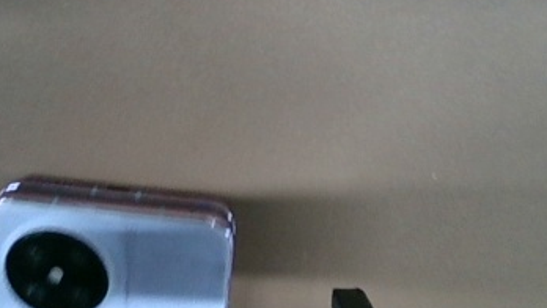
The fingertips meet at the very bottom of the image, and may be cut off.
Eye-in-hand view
**Going 4 cm along the direction the fingers point: short of the phone at 112,274 still?
A. Yes
B. No**
B

**Find the gripper displacement, left-right and up-down in the camera view, that aligns it with the phone at 112,274.**
Left 1.3 cm, up 0.1 cm

